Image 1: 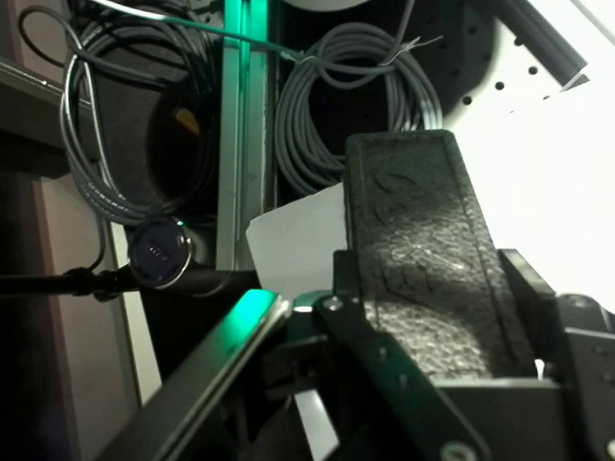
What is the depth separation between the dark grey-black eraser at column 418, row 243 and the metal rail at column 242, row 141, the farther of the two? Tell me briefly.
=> Around 0.23 m deeper.
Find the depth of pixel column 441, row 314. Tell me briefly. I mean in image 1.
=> About 0.14 m from the camera.
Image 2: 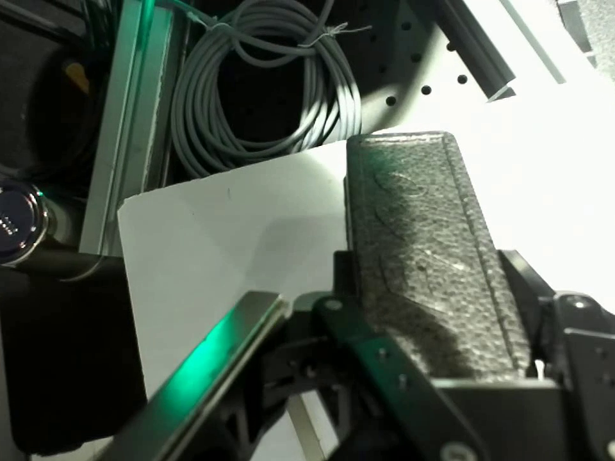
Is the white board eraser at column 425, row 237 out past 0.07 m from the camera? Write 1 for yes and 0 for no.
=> 1
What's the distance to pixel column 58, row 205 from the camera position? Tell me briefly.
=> Looks like 0.32 m.
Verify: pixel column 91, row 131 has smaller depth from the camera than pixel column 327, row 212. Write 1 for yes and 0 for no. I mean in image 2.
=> 0
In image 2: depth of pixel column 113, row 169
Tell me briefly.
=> Maybe 0.33 m.
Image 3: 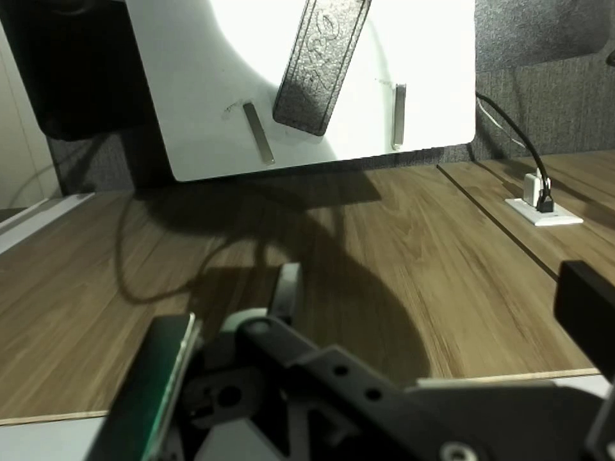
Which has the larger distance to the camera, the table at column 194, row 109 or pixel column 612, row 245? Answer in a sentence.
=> Pixel column 612, row 245 is farther.
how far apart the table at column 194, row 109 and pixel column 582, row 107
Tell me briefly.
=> Roughly 1.12 m in a straight line.
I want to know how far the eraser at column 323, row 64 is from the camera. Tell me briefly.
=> 0.41 m or so.
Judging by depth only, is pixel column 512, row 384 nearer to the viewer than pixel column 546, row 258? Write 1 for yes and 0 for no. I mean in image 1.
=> 1
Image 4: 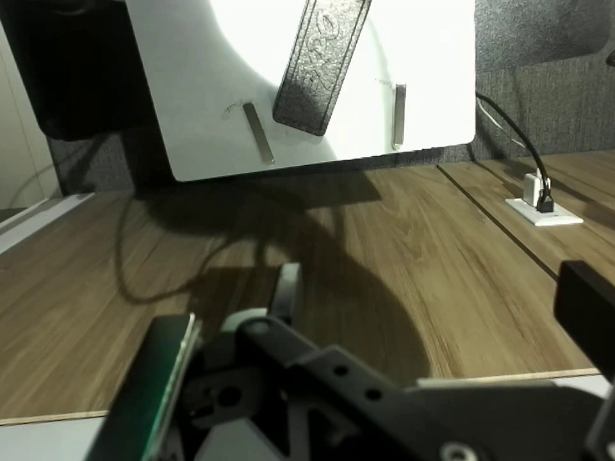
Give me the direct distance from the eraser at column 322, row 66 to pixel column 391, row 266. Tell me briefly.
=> roughly 0.36 m
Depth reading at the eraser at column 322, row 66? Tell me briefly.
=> Roughly 0.41 m from the viewpoint.
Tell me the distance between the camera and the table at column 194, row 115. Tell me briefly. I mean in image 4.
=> 0.46 m from the camera.
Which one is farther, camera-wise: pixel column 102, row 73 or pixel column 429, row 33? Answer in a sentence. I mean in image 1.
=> Pixel column 102, row 73, it's more distant.
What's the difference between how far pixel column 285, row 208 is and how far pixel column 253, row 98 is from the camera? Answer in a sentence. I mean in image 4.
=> Pixel column 285, row 208 is 0.56 m farther back.
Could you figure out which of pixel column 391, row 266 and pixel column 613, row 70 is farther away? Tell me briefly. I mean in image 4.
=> Pixel column 613, row 70.
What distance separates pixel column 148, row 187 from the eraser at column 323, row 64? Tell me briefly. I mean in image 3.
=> About 1.00 m, straight-line.
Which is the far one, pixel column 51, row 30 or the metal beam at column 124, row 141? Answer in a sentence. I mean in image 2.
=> Pixel column 51, row 30 is the more distant one.
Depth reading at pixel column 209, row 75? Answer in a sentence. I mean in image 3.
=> The camera is 0.44 m from pixel column 209, row 75.
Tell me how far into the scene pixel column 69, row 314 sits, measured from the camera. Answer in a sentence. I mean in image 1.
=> I'd estimate 1.47 m.
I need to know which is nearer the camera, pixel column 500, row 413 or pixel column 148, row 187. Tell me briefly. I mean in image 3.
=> Closer: pixel column 500, row 413
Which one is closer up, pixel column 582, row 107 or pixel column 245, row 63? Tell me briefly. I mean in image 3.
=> Closer: pixel column 245, row 63
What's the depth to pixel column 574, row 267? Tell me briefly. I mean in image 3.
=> Estimated at 0.15 m.
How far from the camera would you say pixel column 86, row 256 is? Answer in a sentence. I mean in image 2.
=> I'd estimate 0.33 m.
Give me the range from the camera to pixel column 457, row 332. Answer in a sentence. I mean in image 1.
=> The depth is 0.14 m.
